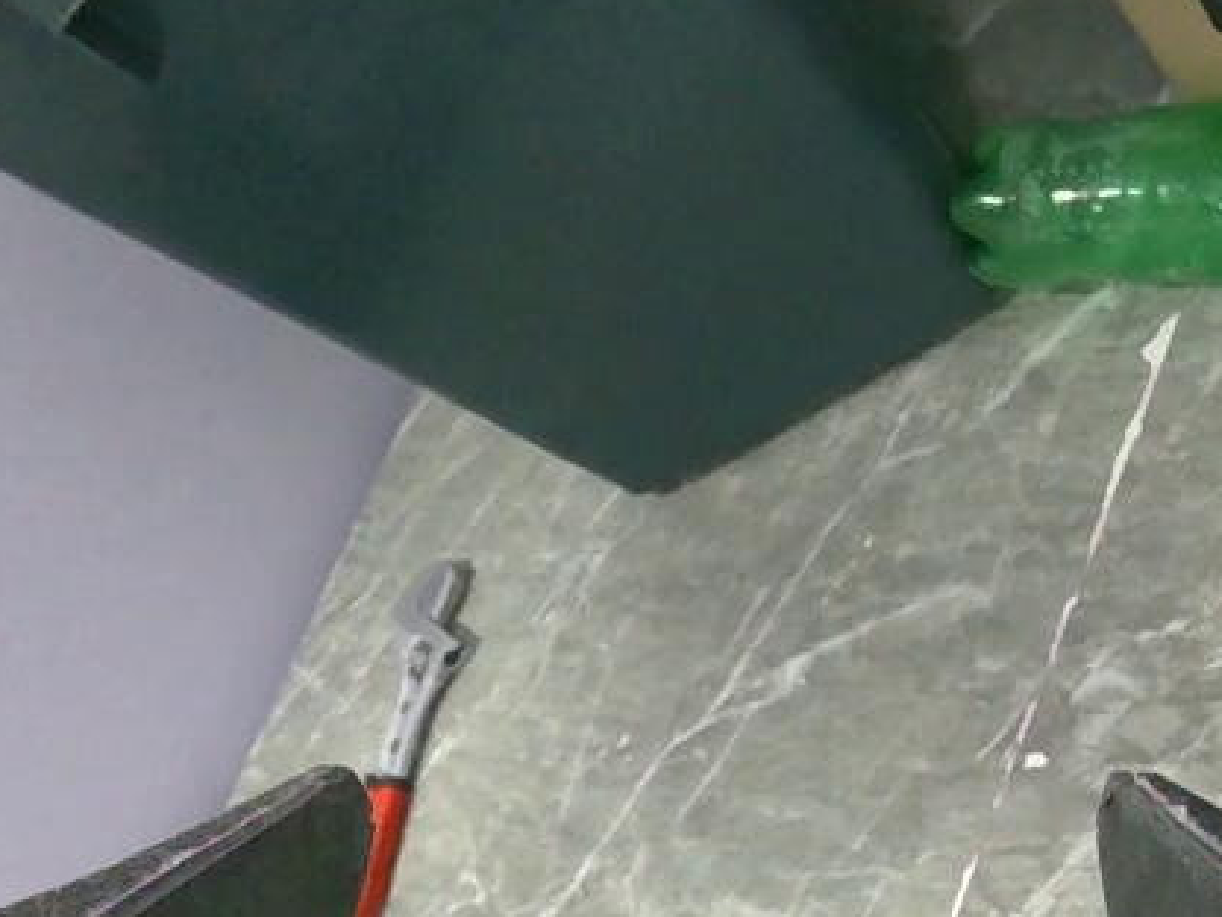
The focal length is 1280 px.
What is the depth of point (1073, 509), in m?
0.473
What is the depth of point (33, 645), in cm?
70.1
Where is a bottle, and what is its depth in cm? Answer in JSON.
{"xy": [1176, 195], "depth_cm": 43.6}
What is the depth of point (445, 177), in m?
0.431
